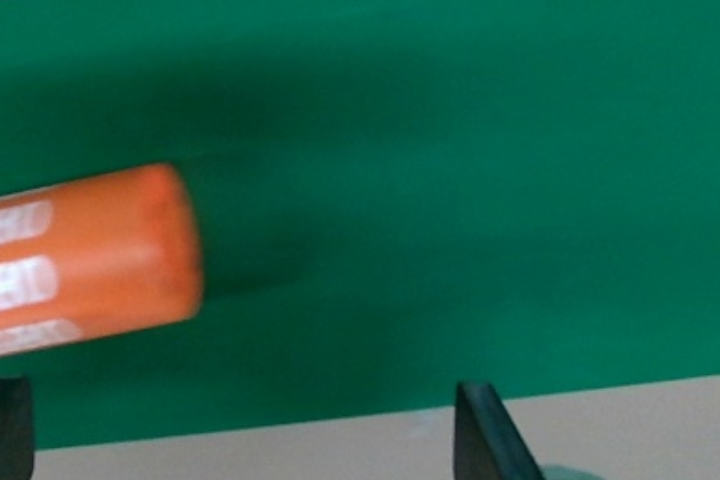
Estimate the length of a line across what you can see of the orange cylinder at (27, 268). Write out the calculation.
Physical span ≈ 3.9 cm
Edges: (12, 196), (43, 346)
Apparent span = √((43 − 12)² + (346 − 196)²) = 153 px
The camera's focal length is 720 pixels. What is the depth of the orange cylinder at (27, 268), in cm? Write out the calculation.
Distance = focal length × physical span / apparent span = 720 × 3.9 / 153 = 18.4 cm
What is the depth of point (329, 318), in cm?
22.6
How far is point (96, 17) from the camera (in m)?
0.204
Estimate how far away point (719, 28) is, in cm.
20.5
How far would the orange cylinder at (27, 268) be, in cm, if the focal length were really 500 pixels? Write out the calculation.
Distance = focal length × physical span / apparent span = 500 × 3.9 / 153 = 12.7 cm
